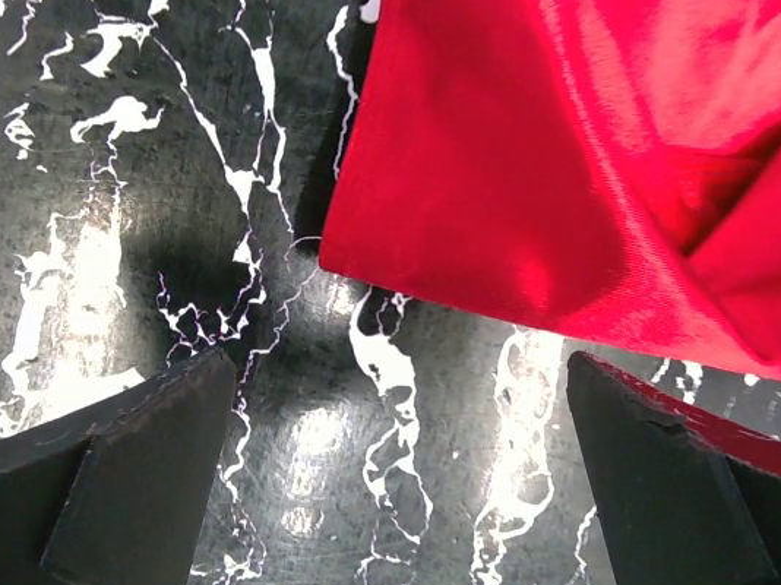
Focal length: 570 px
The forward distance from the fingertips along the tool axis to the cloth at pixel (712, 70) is 11.3 centimetres.
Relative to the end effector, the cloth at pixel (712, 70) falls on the right.
